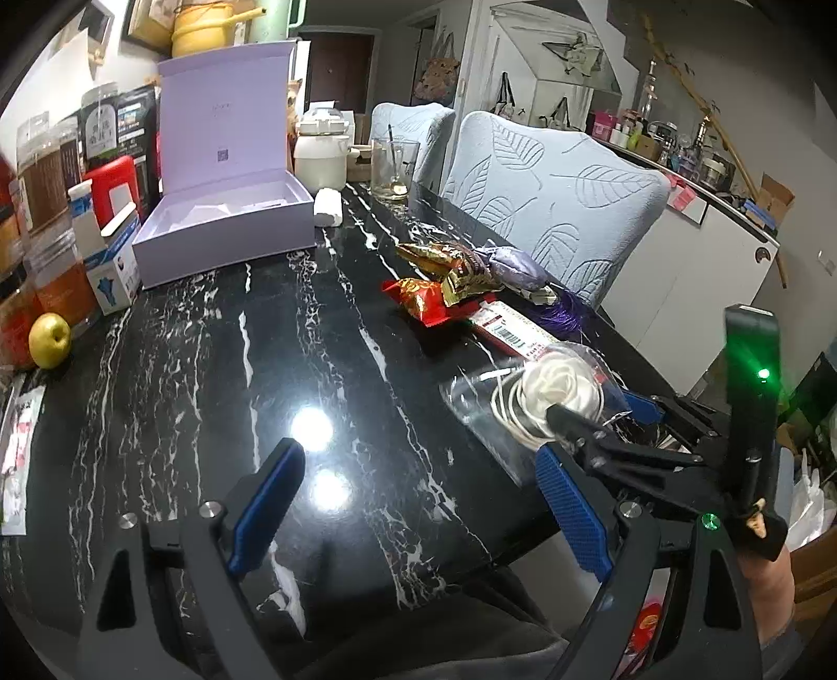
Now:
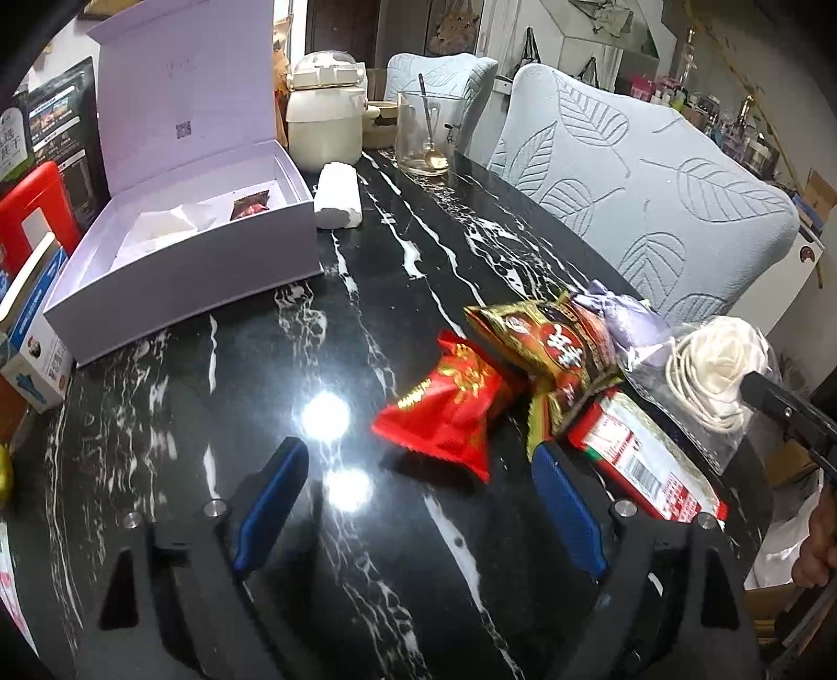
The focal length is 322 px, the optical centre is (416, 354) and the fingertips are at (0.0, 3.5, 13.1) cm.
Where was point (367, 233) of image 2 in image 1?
[345, 229]
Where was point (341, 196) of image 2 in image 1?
[329, 207]
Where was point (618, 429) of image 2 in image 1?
[489, 313]
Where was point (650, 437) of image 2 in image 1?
[517, 321]
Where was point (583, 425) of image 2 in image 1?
[465, 310]
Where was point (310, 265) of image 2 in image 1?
[309, 241]
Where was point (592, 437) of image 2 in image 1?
[471, 315]
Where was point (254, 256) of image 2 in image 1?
[276, 230]
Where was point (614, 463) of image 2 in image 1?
[484, 326]
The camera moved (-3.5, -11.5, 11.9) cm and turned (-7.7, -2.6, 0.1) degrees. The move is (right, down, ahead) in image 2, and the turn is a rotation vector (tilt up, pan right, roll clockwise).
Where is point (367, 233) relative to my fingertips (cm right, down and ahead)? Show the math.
Match in image 1: (345, 229)
Lens distortion: too large to triangulate
Depth by eye ~ 25.9 cm
Right of the camera ~ -4.2 cm
Down from the camera ~ -10.3 cm
From the fingertips = (right, down, depth) - fingertips = (-4.2, -10.3, 25.9) - (0.0, 3.5, 13.1) = (-4.2, -13.8, 12.8) cm
Between the fingers? no
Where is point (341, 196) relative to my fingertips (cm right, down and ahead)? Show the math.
Match in image 1: (329, 207)
Lens distortion: too large to triangulate
Depth by eye ~ 26.1 cm
Right of the camera ~ -6.8 cm
Down from the camera ~ -14.3 cm
From the fingertips = (right, down, depth) - fingertips = (-6.8, -14.3, 26.1) - (0.0, 3.5, 13.1) = (-6.8, -17.8, 13.0) cm
Between the fingers? no
